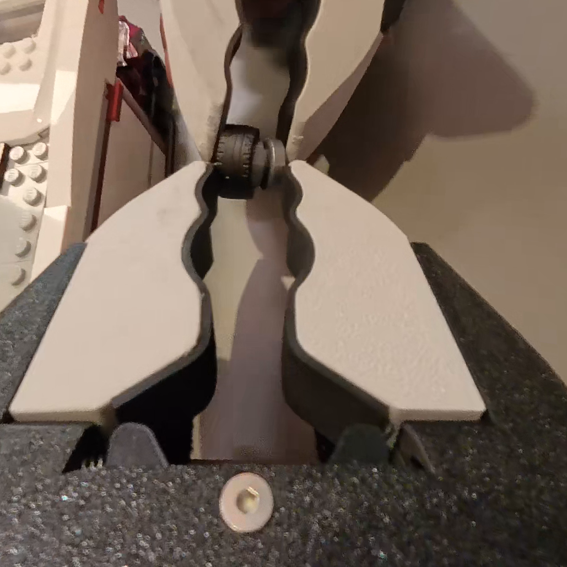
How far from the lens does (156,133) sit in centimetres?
19.0

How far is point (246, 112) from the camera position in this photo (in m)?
0.21

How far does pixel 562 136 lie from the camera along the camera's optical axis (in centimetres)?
18.0

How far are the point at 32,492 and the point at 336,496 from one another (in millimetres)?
34

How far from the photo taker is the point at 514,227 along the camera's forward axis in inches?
6.86

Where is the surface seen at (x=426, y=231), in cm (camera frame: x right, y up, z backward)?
(5.6, 2.3, -17.9)

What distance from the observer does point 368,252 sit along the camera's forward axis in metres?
0.09

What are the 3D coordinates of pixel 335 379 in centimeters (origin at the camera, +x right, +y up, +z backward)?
(0.7, -1.3, -7.2)

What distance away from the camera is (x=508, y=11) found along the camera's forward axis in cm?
20.0

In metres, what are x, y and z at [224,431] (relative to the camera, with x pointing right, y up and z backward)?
(-0.022, -0.051, -0.172)

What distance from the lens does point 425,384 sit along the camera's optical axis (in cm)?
7.2

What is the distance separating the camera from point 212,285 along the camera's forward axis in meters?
0.19

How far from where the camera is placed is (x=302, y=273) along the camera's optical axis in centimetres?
10.2
